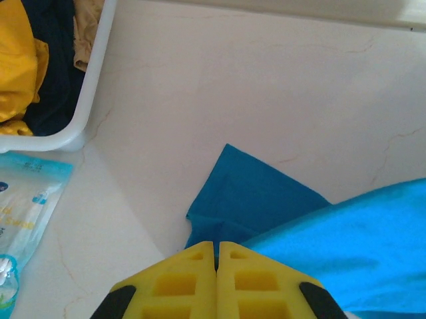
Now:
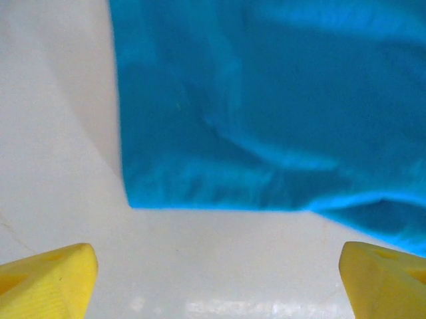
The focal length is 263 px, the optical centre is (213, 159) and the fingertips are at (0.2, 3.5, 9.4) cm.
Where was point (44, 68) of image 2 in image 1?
[108, 175]
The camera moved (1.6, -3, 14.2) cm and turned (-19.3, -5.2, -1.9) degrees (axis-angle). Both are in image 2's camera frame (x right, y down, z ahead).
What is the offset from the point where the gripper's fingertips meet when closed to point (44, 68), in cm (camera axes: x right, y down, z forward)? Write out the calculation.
Match in image 1: (108, 175)
Lens distortion: small
Without the rotation = (108, 175) rotated by (19.3, 5.2, 1.9) degrees = (132, 82)
Disparity in x = 132 - 44 = 88 px
Pixels from centre = 132 - 213 = -81 px
Depth = (focal length * move right - pixels from centre * move ahead) / disparity = (263 * 1.6 - (-81) * 14.2) / 88 = (420.8 - (-1150.2)) / 88 = 1571 / 88 = 17.9 cm
Right of the camera: about -11.7 cm
Down from the camera: about -6.3 cm
Offset = (right, down, depth) - fingertips = (-11.7, -6.3, 17.9) - (0.2, 3.5, 9.4) = (-11.9, -9.8, 8.5) cm
Between the fingers? no
